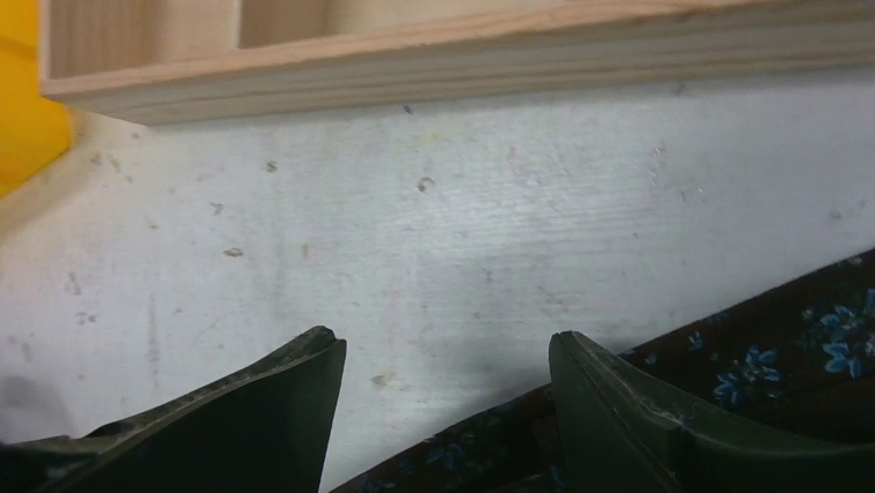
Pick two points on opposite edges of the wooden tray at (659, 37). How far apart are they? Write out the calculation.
Physical size ~ 30.4 cm
Edge pixels: (42, 61), (873, 61)
Size in pixels = 873 - 42 = 831 px
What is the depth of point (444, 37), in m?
0.142
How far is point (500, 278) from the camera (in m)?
0.187
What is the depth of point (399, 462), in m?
0.194
